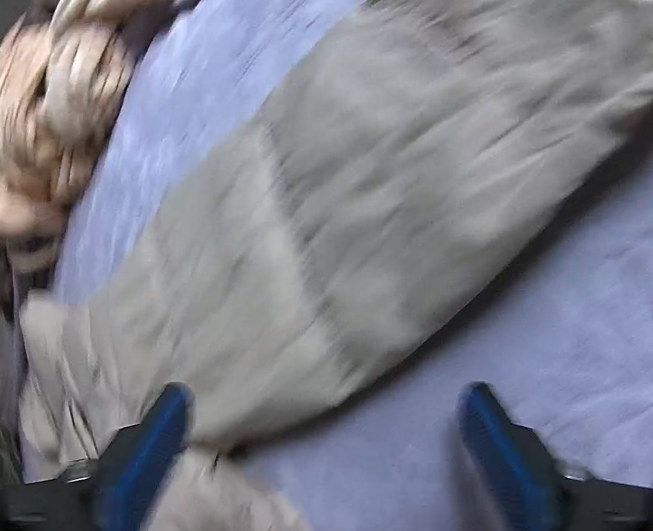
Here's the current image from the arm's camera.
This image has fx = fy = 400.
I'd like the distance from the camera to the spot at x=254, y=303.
The camera sees the spot at x=254, y=303 at a depth of 0.174 m.
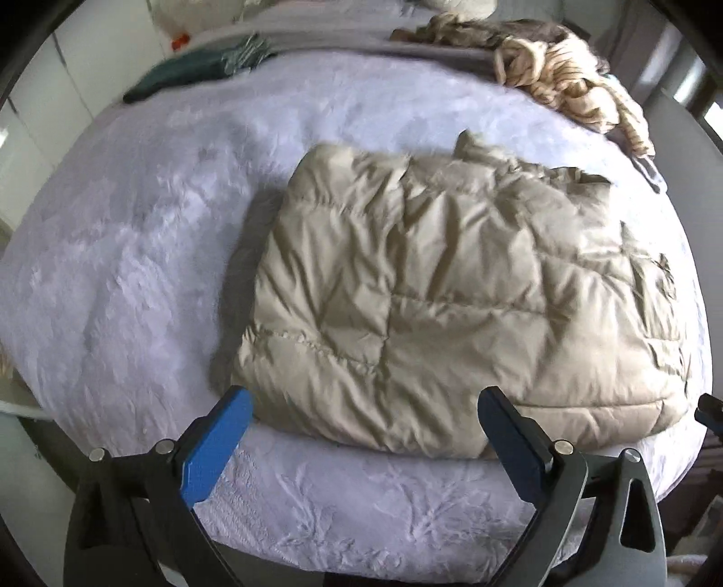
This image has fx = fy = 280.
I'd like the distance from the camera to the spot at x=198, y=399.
The camera sees the spot at x=198, y=399 at a depth of 0.196 m.
